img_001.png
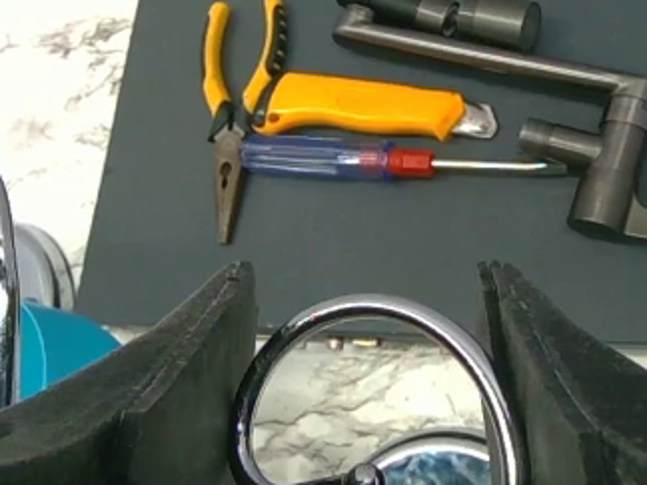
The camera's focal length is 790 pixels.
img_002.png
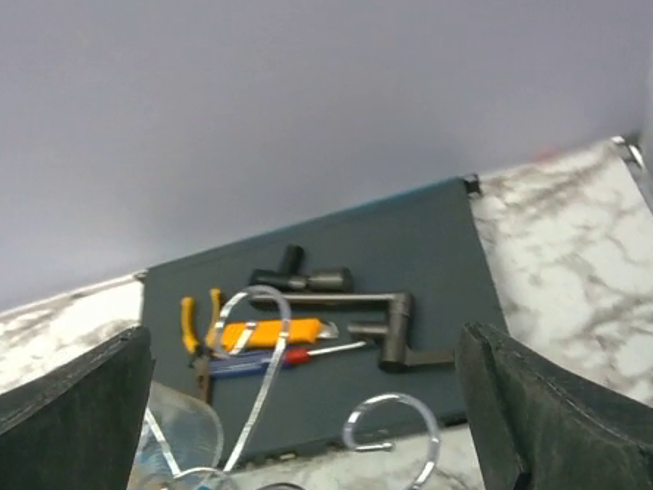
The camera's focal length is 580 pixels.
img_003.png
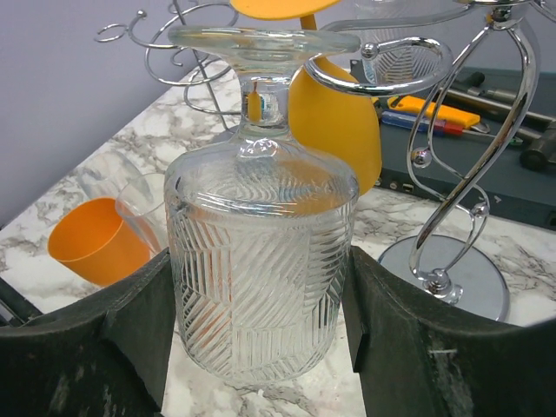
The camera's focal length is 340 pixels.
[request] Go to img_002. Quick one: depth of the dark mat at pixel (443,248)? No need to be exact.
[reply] 0.65 metres
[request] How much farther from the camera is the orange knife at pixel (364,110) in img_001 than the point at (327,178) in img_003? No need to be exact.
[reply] 0.34 metres
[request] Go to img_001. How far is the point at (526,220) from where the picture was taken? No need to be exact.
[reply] 0.41 metres
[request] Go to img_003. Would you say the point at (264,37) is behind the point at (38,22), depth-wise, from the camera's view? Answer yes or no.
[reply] no
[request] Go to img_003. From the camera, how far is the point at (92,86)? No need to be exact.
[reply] 0.77 metres
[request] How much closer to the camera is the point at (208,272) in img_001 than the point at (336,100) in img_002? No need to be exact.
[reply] 0.16 metres
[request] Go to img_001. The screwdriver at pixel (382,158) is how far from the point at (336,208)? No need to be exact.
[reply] 0.04 metres
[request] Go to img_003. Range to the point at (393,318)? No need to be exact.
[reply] 0.08 metres
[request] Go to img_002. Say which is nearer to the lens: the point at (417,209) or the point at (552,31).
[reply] the point at (552,31)
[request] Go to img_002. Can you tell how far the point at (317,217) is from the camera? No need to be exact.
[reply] 0.76 metres
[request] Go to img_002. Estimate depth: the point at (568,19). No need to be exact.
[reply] 0.59 metres
